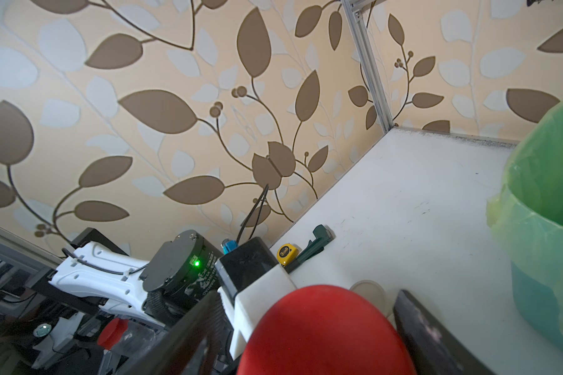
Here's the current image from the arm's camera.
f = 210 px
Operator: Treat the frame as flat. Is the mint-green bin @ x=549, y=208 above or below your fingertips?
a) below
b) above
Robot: b
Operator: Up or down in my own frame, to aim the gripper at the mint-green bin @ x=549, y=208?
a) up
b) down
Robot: b
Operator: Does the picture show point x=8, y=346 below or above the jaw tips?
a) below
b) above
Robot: a
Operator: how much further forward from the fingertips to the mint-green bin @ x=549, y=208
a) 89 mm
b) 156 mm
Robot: b
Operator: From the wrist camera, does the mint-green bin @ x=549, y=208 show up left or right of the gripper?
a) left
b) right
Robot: b
